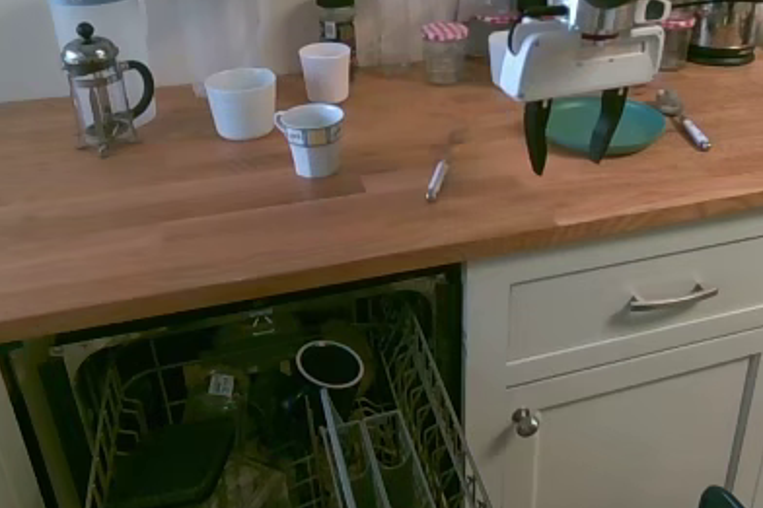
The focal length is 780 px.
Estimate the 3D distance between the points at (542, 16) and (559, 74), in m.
0.07
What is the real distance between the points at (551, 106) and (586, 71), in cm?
5.3
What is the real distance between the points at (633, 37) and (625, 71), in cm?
3.9
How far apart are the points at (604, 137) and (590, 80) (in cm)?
8.8
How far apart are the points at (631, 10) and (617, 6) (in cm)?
14.3
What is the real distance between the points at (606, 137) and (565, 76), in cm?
11.7
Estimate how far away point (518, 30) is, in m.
0.78
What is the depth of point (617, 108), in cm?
88.8
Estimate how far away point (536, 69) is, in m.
0.80
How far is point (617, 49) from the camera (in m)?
0.84
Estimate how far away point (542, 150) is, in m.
0.86
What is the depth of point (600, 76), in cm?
84.5
